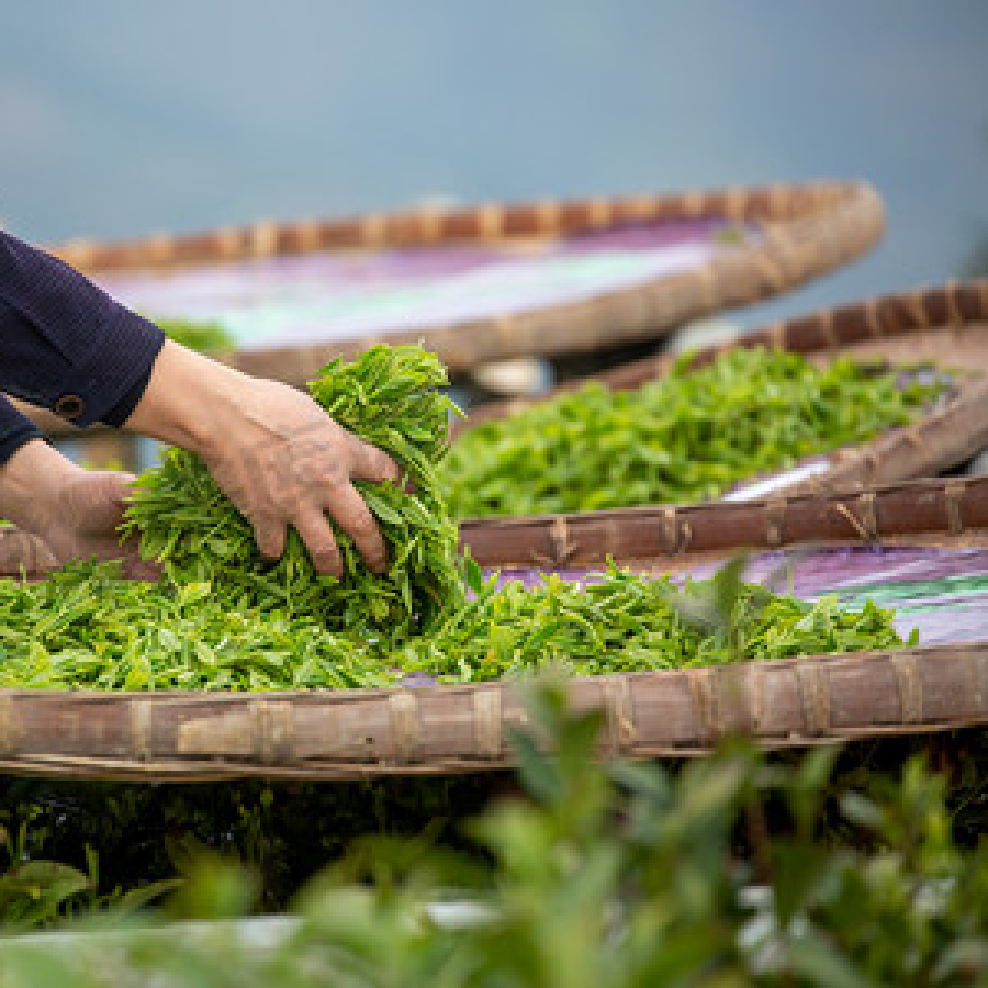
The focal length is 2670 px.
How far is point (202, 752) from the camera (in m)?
1.467
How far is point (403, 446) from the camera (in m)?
1.754
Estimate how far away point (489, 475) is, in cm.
237.8
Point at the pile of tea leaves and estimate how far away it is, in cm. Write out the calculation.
Position in the image: (680, 433)
Edge pixels: (449, 479), (943, 380)
Apparent size = √((943 - 449)² + (479 - 380)²) = 504 px
Physical size ≈ 45.0 cm
Depth = focal length · physical size / apparent size = 2670 · 45.0 / 504 = 238.4 cm
